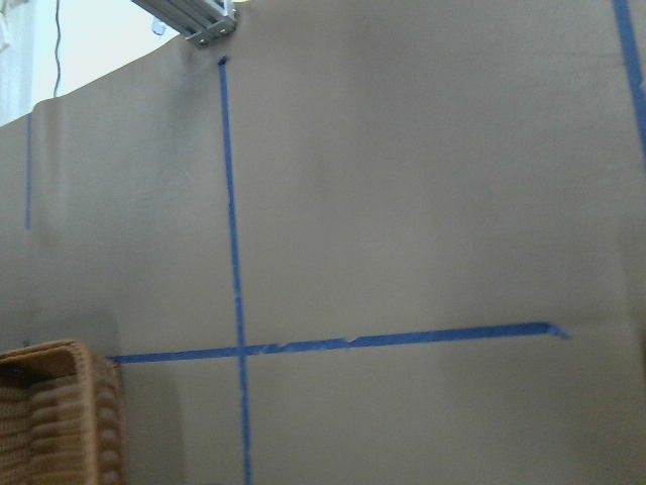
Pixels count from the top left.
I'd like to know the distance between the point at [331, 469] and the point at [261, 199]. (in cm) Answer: Somewhere around 28.5 centimeters.
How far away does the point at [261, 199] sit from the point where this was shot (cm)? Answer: Looks like 52.0 centimeters.
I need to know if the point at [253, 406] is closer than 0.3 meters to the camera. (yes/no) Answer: No.
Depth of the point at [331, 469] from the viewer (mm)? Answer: It's 447 millimeters away.
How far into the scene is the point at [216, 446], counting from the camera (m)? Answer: 0.513 meters or so.
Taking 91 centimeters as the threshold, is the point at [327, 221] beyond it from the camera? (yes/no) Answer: No.
